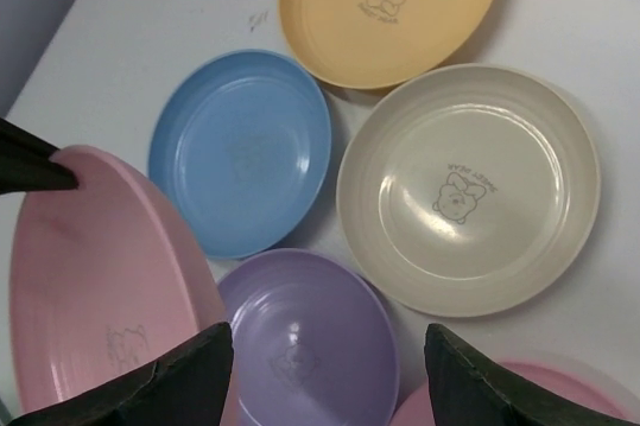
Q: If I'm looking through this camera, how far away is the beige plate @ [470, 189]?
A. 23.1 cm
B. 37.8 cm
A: B
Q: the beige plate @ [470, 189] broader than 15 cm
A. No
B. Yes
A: B
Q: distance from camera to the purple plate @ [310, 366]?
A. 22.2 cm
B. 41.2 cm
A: B
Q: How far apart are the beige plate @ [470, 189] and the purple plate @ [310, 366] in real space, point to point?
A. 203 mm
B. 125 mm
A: A
